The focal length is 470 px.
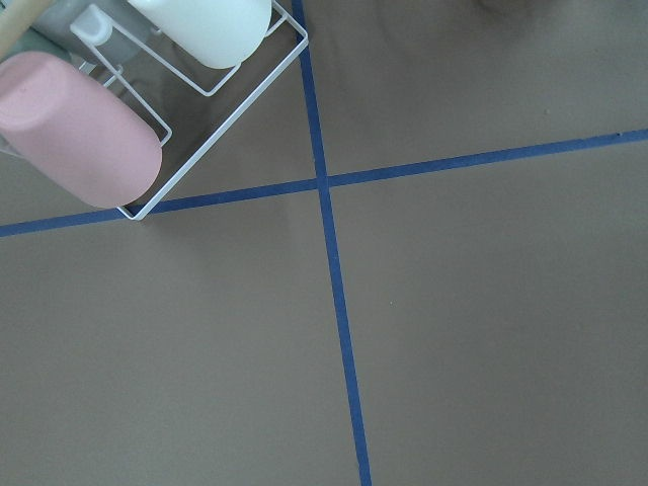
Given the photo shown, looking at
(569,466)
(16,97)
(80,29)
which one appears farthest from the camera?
(569,466)

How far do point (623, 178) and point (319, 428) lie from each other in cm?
34.5

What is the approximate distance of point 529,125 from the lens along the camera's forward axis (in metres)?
0.414

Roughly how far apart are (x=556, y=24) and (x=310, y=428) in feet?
1.369

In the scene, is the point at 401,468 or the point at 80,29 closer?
the point at 80,29

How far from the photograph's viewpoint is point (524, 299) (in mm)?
412

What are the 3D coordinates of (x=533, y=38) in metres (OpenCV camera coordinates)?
(0.184, -0.182, 0.414)

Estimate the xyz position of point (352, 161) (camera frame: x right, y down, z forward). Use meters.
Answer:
(0.025, -0.075, 0.418)

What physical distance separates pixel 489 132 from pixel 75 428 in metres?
0.454

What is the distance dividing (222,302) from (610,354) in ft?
1.125

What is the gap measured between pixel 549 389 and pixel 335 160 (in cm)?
27.4

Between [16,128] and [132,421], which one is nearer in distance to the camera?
[16,128]

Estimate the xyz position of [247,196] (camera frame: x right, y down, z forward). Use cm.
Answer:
(-6.9, -4.4, 42.0)

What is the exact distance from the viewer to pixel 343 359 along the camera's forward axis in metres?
0.416

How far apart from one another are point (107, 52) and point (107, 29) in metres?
0.032

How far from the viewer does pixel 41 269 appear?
16.69 inches

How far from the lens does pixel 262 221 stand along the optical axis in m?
0.419

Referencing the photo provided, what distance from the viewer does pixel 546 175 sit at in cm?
41.3

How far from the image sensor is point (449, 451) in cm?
41.2

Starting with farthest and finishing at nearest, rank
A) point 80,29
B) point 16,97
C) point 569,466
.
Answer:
point 569,466 > point 80,29 > point 16,97

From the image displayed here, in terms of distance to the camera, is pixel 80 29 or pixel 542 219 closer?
pixel 80 29

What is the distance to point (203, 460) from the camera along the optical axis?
41.8 centimetres

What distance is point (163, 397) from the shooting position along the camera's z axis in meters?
0.419
